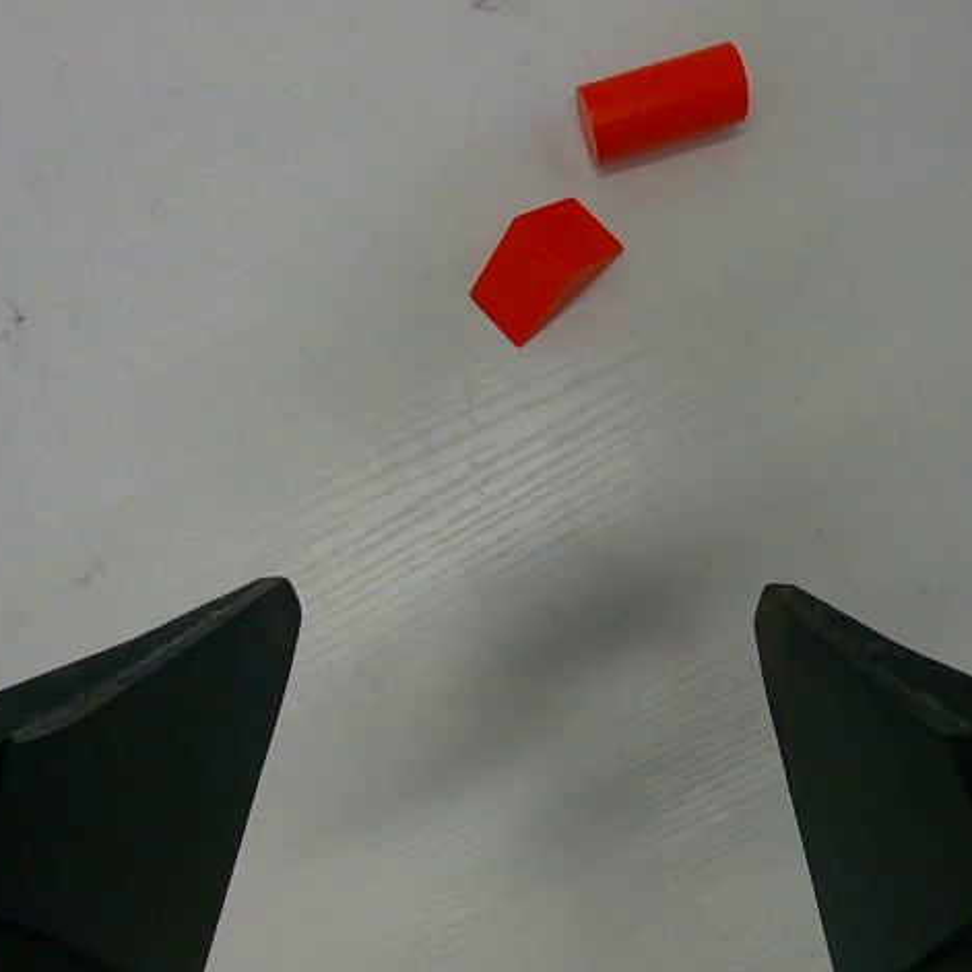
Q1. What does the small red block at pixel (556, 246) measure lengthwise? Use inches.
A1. 1.8 inches

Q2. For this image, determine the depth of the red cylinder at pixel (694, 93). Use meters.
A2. 0.245 meters

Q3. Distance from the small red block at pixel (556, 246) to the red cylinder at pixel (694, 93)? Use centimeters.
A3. 6.4 centimeters

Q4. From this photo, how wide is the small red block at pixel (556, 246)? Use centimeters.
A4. 2.7 centimeters

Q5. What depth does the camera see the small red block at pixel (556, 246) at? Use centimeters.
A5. 24.3 centimeters

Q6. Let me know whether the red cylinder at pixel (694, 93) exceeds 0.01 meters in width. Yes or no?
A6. yes

